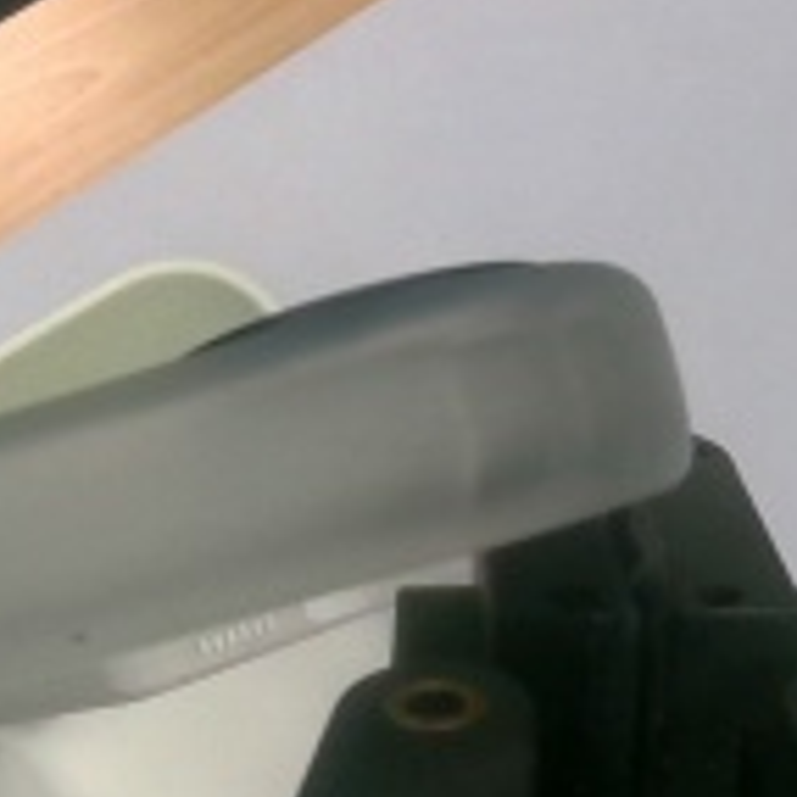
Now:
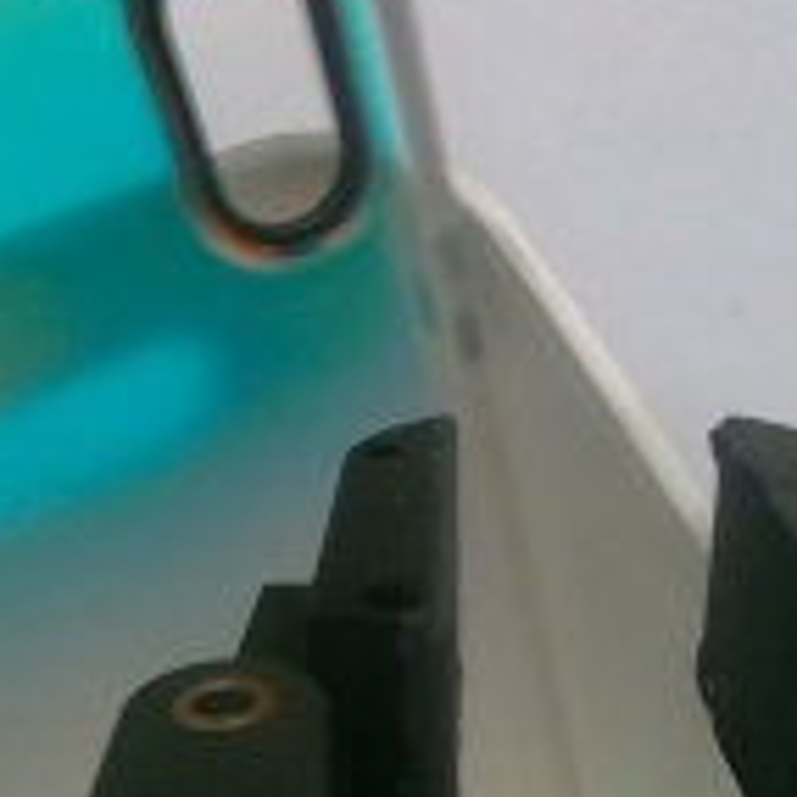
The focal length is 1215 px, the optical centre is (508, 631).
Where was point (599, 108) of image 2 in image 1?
[395, 213]
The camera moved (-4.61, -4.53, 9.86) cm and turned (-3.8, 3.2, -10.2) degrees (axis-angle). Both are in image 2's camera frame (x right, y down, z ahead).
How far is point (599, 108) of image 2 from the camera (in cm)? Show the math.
In image 1: (395, 213)
Lens distortion: small
Without the rotation = (395, 213) rotated by (3.8, -3.2, 10.2) degrees = (408, 98)
Disparity in x = 408 - 599 = -191 px
Pixels from centre = 408 - 508 = -100 px
Depth = (focal length · move right - pixels from centre · move ahead) / disparity = (1215 · (-4.61) - (-100) · 9.86) / (-191) = (-5601.15 - (-986)) / (-191) = -4615.15 / (-191) = 24.2 cm
